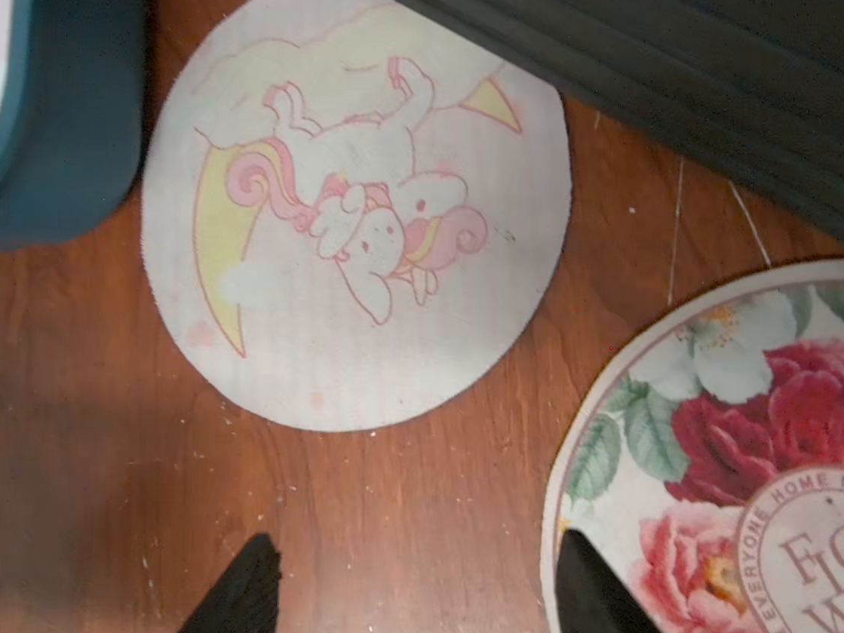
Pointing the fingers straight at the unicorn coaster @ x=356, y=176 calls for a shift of 28 mm to the left and 30 mm up.
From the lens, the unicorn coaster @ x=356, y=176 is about 203 mm away.
